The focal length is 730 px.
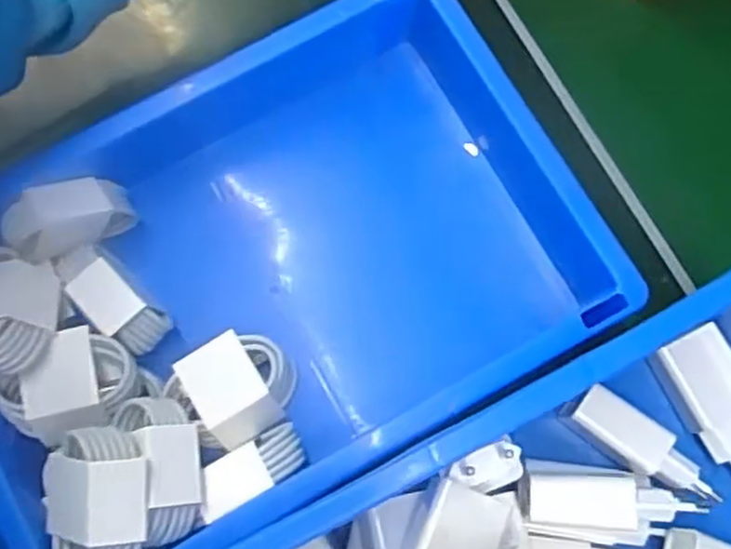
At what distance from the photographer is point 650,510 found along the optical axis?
1.074 feet

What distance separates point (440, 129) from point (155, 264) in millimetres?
176

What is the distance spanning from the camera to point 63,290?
0.359 metres

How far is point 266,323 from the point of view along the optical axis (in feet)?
1.298

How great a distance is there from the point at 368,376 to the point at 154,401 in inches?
4.32

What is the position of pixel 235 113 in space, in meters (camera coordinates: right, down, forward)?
(-0.073, -0.090, 0.410)

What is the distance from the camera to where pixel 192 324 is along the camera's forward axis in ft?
1.292

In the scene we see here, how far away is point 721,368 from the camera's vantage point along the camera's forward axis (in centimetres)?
37.3

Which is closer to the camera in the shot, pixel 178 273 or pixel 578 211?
pixel 578 211

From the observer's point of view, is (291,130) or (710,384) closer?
(710,384)

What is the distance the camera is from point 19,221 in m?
0.352

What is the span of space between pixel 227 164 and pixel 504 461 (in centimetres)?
22.0

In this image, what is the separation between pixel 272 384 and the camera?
0.369m

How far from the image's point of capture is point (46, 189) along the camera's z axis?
358 mm

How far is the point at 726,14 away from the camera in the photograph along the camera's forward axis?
46.6cm

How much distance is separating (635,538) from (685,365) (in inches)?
3.59

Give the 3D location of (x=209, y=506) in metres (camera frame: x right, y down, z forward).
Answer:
(-0.071, 0.106, 0.334)

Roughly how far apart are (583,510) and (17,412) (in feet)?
0.883

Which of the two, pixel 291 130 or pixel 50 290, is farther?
pixel 291 130

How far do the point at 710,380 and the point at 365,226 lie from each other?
0.198 metres

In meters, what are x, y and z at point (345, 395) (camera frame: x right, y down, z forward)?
(-0.011, 0.063, 0.384)
